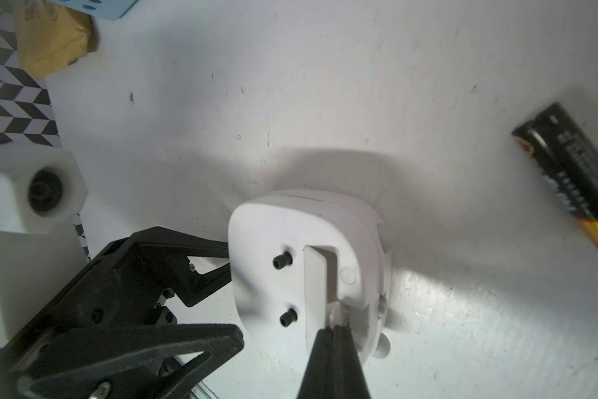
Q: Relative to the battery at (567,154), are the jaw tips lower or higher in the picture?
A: lower
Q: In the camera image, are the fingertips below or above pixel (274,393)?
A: above
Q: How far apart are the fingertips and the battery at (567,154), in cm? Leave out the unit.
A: 10.5
